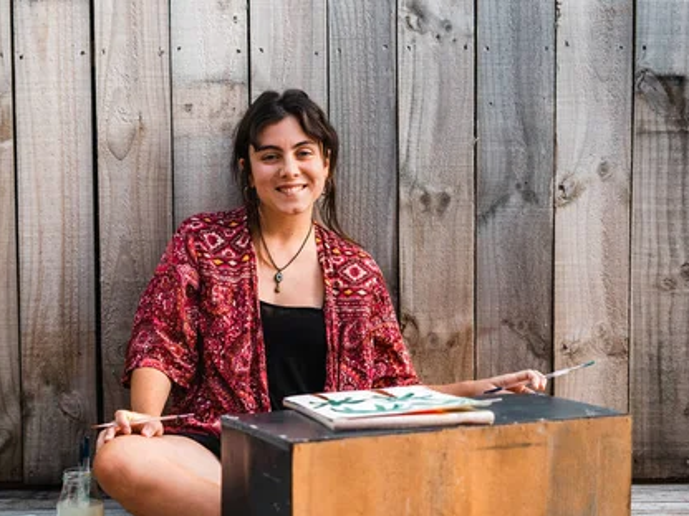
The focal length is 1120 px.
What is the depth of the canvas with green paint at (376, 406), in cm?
205.3
